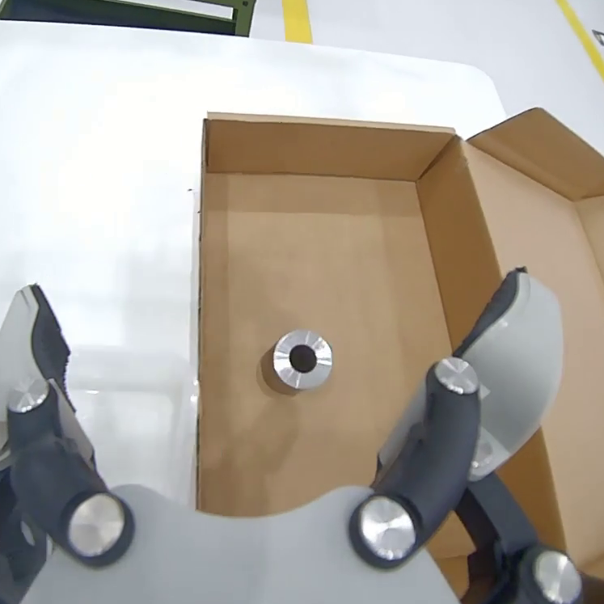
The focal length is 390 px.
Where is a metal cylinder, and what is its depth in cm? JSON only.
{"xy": [302, 357], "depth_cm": 24.8}
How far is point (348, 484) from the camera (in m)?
0.259
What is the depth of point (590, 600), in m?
0.189
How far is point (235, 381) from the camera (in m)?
0.278
